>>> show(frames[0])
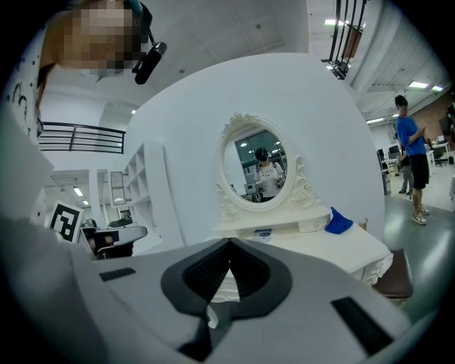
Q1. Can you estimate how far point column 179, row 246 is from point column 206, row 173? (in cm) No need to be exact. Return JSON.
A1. {"value_cm": 90}

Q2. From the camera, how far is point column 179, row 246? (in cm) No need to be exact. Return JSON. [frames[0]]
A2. {"value_cm": 106}

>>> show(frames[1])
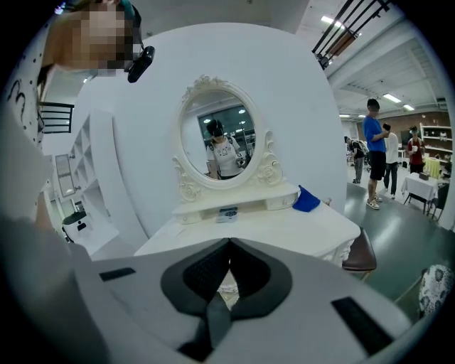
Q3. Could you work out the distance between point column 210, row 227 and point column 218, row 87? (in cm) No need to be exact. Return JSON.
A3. {"value_cm": 79}

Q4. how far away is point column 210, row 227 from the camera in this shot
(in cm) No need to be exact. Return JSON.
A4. {"value_cm": 54}

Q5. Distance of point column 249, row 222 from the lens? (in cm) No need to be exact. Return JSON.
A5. {"value_cm": 50}

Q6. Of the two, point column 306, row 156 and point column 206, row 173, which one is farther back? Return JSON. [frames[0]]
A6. {"value": "point column 206, row 173"}

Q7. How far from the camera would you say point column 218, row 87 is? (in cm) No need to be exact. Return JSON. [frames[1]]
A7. {"value_cm": 50}

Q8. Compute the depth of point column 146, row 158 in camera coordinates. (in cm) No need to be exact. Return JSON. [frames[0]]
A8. {"value_cm": 100}

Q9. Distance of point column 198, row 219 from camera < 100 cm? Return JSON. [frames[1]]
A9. {"value": true}

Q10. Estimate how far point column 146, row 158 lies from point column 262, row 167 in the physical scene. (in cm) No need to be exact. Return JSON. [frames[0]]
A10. {"value_cm": 118}

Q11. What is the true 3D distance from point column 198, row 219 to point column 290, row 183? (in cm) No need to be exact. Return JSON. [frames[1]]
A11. {"value_cm": 59}

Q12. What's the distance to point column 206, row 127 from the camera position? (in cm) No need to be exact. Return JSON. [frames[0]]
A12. {"value_cm": 88}

